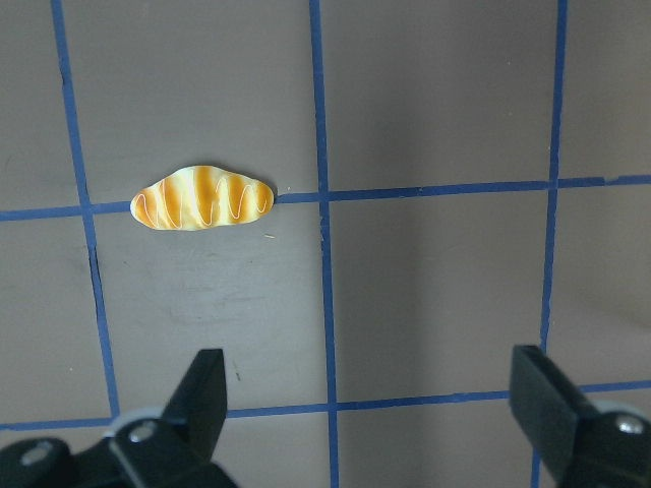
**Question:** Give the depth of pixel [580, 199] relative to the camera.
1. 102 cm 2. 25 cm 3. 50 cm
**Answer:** 3.

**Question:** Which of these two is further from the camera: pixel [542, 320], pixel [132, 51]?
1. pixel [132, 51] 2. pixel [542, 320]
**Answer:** 2.

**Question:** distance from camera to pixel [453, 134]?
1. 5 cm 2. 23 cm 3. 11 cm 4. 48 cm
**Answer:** 4.

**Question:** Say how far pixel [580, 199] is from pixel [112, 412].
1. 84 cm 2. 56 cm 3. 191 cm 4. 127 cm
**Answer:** 2.

